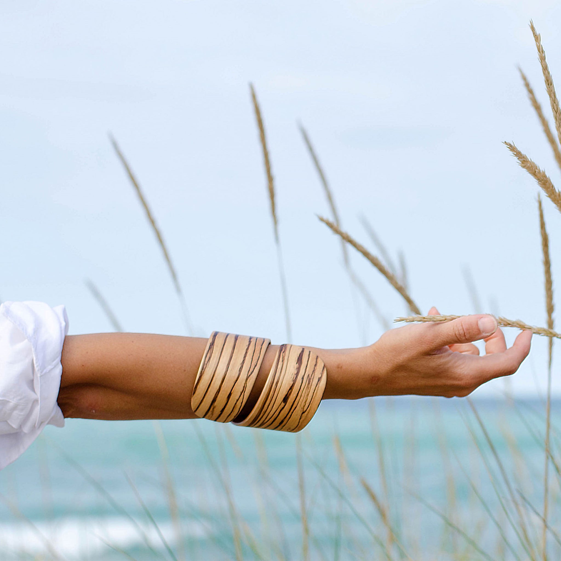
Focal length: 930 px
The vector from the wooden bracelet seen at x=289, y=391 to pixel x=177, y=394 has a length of 0.097 metres.
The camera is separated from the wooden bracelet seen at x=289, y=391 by 0.795 metres.
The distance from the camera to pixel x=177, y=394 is 0.799 metres.
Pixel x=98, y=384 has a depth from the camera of 0.794 metres.
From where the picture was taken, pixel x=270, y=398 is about 0.795 metres away.
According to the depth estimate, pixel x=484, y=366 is 0.816 metres from the camera.
